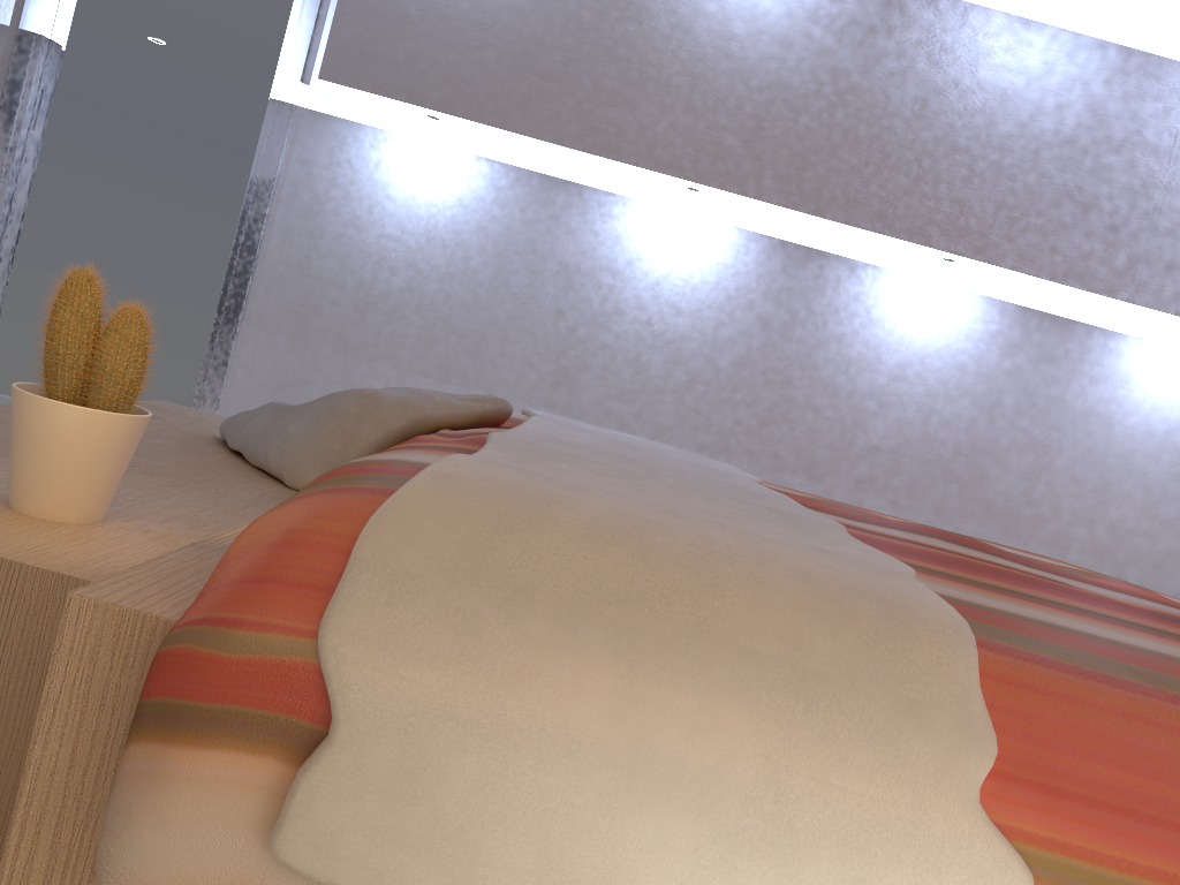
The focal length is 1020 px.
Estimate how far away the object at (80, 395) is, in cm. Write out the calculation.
Opposite edges: (123, 303), (31, 517)
True size ≈ 26.0 cm
Size in the image = √((123 - 31)² + (517 - 303)²) = 233 px
Distance from the camera = focal length × true size / size in the image = 1020 × 26.0 / 233 = 113.8 cm
